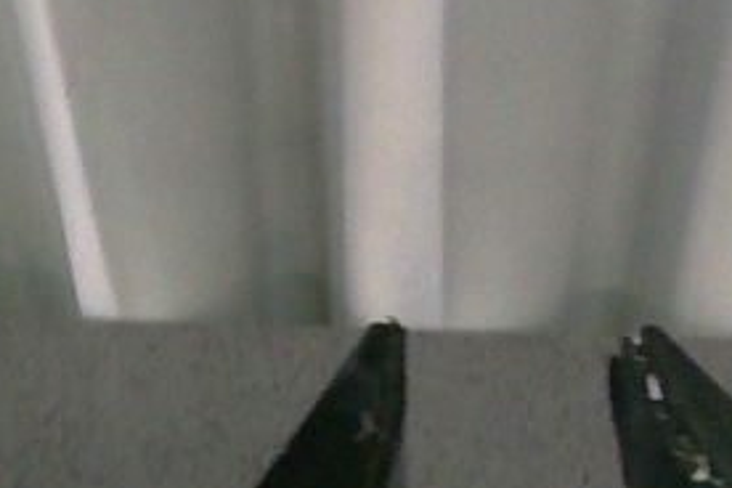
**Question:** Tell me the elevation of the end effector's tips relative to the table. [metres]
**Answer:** 0.284 meters.

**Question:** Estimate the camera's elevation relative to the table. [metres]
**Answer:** 0.355 meters.

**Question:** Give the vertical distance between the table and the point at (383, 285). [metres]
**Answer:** 0.020 meters.

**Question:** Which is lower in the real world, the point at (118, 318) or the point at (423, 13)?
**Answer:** The point at (118, 318).

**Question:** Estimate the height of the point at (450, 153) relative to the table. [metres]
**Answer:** 0.110 meters.

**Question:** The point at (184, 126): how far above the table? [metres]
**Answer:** 0.109 meters.

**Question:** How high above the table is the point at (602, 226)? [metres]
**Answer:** 0.050 meters.

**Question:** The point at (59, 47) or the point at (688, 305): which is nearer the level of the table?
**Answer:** The point at (688, 305).

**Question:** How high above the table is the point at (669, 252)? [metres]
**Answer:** 0.032 meters.

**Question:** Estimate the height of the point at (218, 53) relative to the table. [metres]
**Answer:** 0.142 meters.

